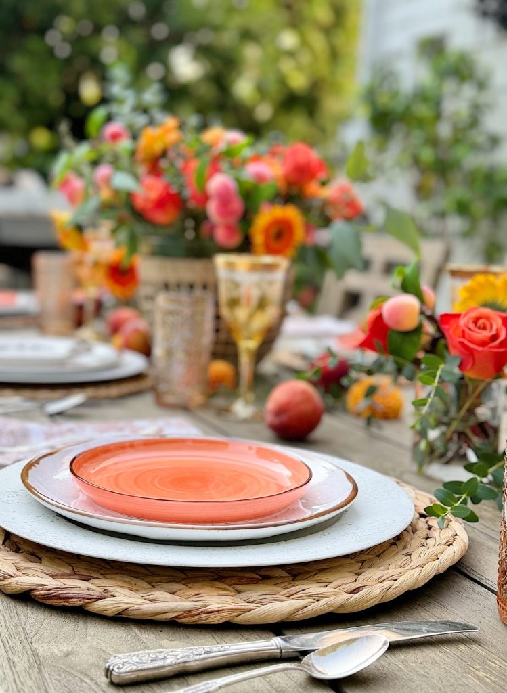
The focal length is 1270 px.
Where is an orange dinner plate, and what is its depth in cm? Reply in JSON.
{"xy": [191, 480], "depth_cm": 101.6}
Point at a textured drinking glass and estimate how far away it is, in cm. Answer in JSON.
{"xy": [250, 312], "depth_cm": 148.9}
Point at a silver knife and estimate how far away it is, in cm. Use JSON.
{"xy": [260, 648], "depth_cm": 84.9}
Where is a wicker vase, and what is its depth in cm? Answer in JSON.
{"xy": [196, 281], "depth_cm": 167.7}
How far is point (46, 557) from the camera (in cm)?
93.9
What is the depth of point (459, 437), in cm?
122.6
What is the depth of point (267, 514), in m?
0.94
